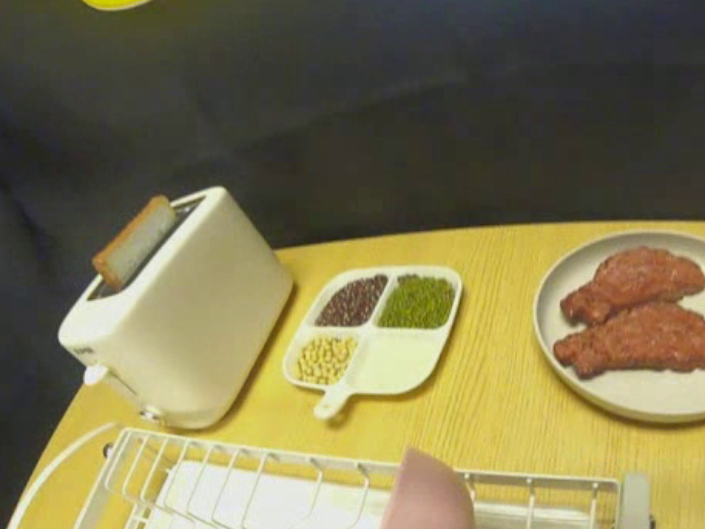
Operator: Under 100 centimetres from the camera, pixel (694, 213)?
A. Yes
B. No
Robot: A
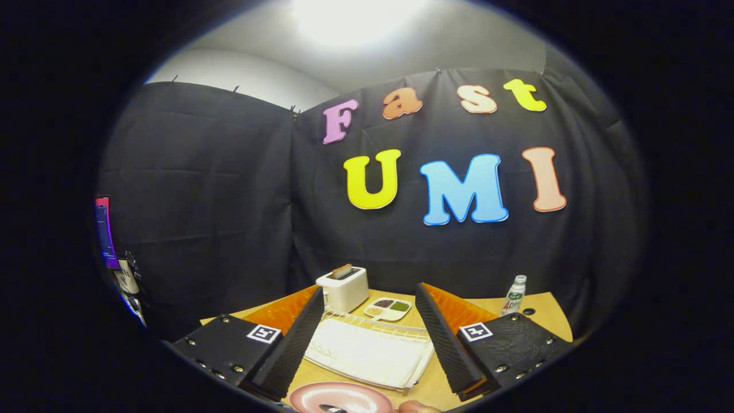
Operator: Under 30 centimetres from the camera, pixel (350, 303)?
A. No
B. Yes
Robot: A
